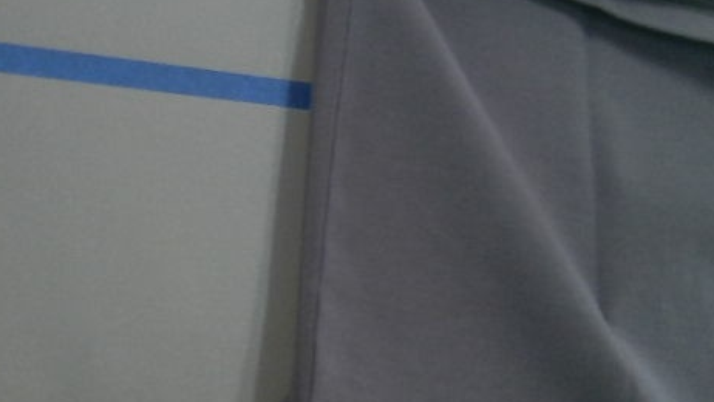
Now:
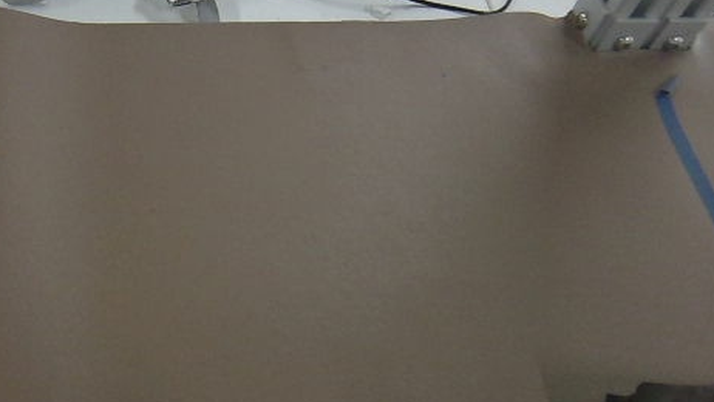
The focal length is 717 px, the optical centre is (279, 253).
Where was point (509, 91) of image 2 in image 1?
out of view
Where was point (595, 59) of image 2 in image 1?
out of view
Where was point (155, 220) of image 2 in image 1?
out of view
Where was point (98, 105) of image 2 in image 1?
out of view
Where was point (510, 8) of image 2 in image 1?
out of view
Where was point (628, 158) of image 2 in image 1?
out of view
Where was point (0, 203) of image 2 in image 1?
out of view
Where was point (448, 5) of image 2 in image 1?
out of view
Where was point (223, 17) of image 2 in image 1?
out of view
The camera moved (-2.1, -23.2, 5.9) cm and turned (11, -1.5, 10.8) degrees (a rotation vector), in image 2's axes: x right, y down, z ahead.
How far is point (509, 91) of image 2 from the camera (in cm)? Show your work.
Match in image 1: out of view, so can't triangulate
Depth by eye ≈ 38.2 cm
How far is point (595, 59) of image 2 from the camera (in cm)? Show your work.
Match in image 1: out of view, so can't triangulate
Depth by eye ≈ 40.3 cm
